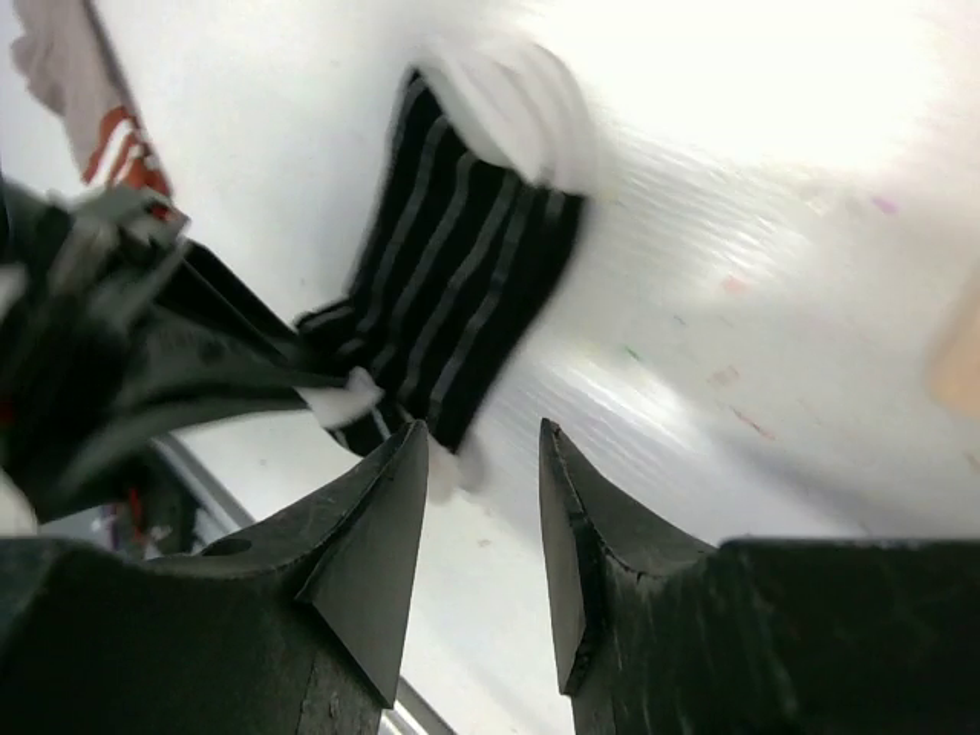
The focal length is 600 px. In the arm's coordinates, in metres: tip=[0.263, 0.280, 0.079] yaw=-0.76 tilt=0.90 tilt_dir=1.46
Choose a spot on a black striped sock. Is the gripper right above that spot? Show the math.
Black striped sock: pixel (464, 259)
Spot straight below the gripper: (610, 387)
Gap right in the picture ~ -0.060 m
Gap up in the picture ~ 0.042 m
Picture right, in the arm's axes = (cos(yaw), sin(yaw)) = (cos(-0.76), sin(-0.76)) = (0.725, -0.689)
Picture up, in the arm's axes = (-sin(yaw), cos(yaw)) = (0.689, 0.725)
Move = gap right * picture right + gap up * picture up = -0.060 * (0.725, -0.689) + 0.042 * (0.689, 0.725) = (-0.015, 0.072) m
Goal = tip + move = (0.263, 0.280) + (-0.015, 0.072) = (0.248, 0.352) m
Distance to move = sqrt((-0.015)**2 + 0.072**2) = 0.074 m
Lined up (within 0.02 m)? 0.074 >= 0.02, so no
